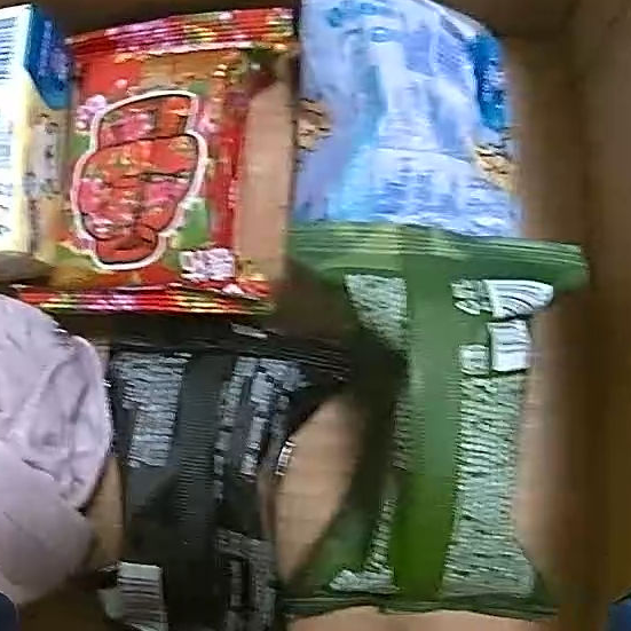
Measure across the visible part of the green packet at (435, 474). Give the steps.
Physical size ~ 10.1 cm
Edge pixels: (434, 608), (438, 229)
Apparent size = sqrt((438 - 434)**2 + (608 - 229)**2) = 379 px
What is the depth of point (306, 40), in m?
0.202
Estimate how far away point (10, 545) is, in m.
0.191
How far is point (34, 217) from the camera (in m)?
0.203
